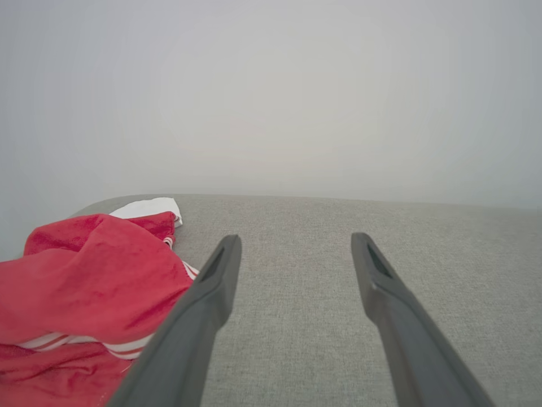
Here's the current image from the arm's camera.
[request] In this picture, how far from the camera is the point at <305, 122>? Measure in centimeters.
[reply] 53.9
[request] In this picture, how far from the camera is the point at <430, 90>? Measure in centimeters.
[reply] 49.1
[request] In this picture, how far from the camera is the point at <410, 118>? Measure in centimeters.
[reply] 51.9
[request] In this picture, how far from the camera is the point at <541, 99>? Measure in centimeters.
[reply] 48.0
